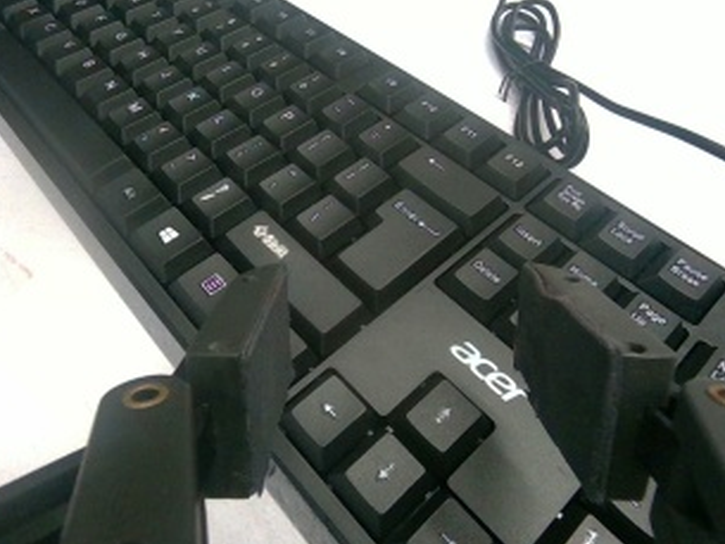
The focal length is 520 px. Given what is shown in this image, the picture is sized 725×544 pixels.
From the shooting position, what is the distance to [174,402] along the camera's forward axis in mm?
65

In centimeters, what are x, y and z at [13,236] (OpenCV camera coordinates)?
(-12.0, -1.2, 17.6)

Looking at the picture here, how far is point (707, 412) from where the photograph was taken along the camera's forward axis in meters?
0.062

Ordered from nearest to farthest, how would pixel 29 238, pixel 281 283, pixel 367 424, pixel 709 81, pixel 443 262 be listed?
pixel 281 283 → pixel 367 424 → pixel 443 262 → pixel 29 238 → pixel 709 81

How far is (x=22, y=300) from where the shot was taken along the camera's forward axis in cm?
16.0

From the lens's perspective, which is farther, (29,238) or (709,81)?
(709,81)

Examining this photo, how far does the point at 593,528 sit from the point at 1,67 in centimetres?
25.5

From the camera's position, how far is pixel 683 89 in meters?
0.233

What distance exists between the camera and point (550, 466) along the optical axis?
0.117 meters

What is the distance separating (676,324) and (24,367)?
180 mm

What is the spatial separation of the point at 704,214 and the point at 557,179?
6.7cm

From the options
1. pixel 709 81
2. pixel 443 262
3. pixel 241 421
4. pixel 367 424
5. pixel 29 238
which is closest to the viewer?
pixel 241 421

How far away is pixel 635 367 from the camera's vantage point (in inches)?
2.68

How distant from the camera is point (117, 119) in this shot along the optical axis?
0.181 meters

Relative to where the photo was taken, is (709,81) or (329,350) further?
(709,81)

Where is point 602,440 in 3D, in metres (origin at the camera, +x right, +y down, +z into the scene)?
(0.034, 0.024, 0.072)

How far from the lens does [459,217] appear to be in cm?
15.5

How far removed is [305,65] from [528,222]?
10.7 centimetres

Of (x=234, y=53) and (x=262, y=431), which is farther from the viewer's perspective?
(x=234, y=53)

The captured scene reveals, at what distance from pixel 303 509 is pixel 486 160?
4.71 inches

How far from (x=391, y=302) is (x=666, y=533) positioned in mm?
86

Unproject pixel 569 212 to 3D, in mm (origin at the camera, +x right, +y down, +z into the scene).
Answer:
(62, -18, 154)

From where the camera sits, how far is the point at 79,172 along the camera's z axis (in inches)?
6.69
